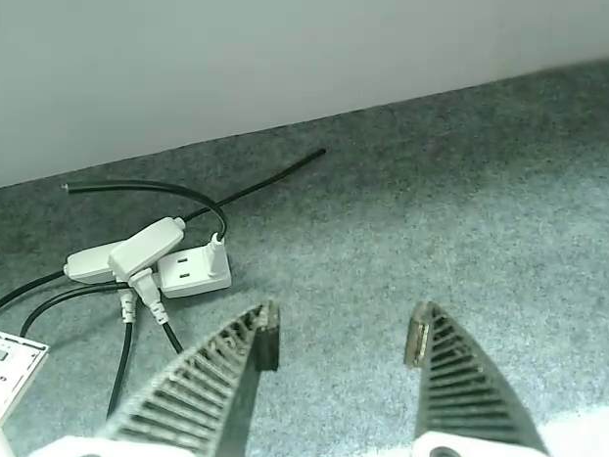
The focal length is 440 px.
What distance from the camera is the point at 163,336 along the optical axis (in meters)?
0.324

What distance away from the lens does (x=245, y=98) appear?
1.161ft

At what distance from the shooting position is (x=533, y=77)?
14.84 inches

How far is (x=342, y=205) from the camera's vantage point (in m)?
0.350

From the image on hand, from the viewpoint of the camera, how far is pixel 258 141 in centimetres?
38.5

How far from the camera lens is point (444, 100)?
380 millimetres

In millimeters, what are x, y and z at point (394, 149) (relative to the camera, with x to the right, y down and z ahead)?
(74, -66, 365)

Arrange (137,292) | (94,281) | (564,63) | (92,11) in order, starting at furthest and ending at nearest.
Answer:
1. (564,63)
2. (94,281)
3. (137,292)
4. (92,11)

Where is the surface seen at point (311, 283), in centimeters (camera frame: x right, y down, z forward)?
(0.5, 4.1, 32.6)

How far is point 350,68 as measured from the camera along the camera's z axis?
345 mm

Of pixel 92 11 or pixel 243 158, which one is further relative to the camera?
pixel 243 158

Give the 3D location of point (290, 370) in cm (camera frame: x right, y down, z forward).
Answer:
(-1.0, 9.7, 30.2)

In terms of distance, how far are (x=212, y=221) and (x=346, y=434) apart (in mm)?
186

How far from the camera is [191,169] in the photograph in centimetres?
38.0

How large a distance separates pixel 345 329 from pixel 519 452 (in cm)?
23.9

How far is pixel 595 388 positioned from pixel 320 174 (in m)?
0.240

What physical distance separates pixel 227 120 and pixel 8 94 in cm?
15.4

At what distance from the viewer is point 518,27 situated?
0.337 metres

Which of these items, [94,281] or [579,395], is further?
[94,281]

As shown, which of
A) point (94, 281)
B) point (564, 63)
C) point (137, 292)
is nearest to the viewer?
point (137, 292)

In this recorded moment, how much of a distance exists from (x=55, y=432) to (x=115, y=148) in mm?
221

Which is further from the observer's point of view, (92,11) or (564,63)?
(564,63)
